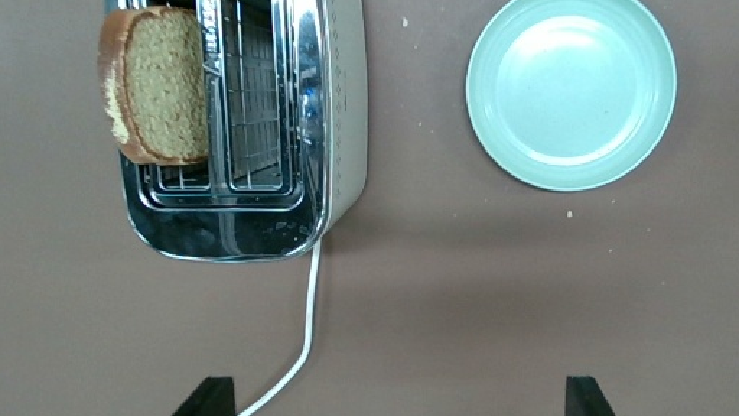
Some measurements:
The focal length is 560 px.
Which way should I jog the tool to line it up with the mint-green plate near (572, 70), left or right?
I'd say right.
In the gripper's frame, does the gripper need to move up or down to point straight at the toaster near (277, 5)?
For pointing at the toaster near (277, 5), the required vertical shift in gripper coordinates is up.
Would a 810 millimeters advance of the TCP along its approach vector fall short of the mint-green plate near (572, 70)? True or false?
False.
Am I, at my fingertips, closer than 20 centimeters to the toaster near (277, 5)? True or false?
False.
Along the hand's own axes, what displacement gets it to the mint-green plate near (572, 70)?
It's 140 millimeters to the right, 132 millimeters up and 393 millimeters forward in the gripper's frame.
